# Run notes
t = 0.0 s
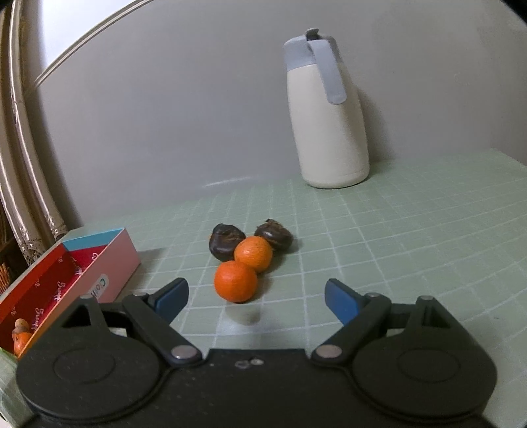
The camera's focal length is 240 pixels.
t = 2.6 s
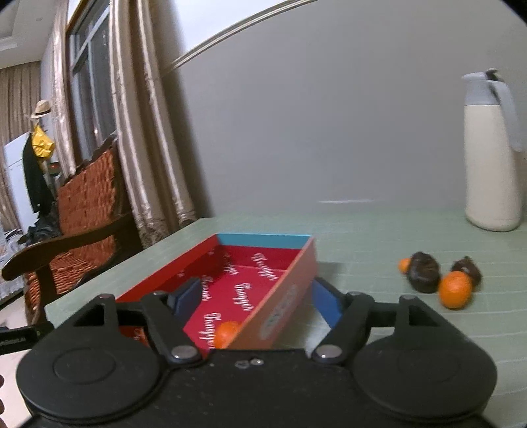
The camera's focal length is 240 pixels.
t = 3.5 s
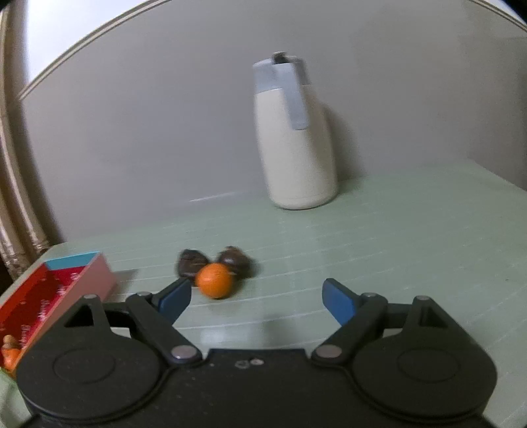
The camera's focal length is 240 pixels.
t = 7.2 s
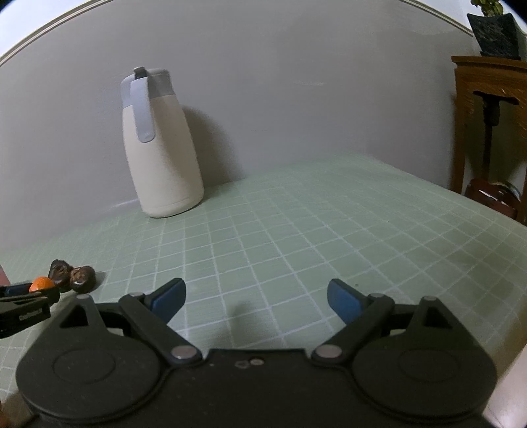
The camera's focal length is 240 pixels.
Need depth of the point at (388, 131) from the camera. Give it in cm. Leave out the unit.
58.3
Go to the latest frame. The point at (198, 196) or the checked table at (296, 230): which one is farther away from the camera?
point at (198, 196)
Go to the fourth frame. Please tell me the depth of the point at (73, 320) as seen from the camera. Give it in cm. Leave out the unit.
6.7
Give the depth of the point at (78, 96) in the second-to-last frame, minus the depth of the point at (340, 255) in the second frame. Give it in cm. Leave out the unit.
10.2
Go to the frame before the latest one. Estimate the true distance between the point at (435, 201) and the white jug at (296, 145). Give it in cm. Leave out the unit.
25.5
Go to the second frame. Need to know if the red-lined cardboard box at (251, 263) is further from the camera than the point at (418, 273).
Yes.
